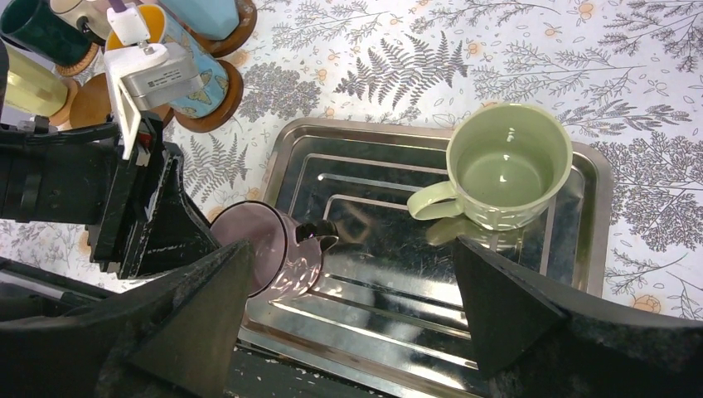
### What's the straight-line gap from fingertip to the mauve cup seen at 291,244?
168 millimeters

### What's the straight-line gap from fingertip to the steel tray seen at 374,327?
224 millimeters

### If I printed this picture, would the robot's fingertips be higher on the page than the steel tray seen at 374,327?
yes

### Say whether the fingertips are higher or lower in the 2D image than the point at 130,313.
higher

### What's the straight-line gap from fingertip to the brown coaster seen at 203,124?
408 millimeters

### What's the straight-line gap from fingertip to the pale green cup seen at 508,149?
247 millimeters

